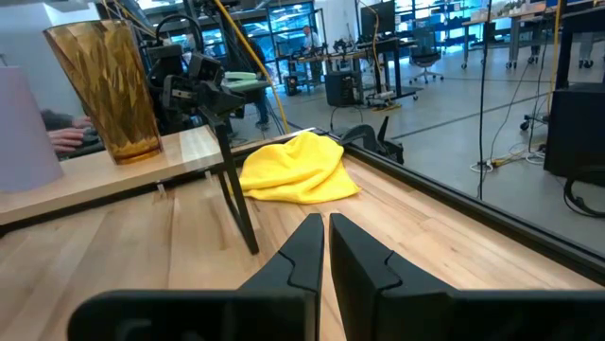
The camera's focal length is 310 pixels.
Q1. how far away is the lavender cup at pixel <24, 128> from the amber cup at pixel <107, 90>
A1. 95 mm.

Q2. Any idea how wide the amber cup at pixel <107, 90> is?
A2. 76 mm.

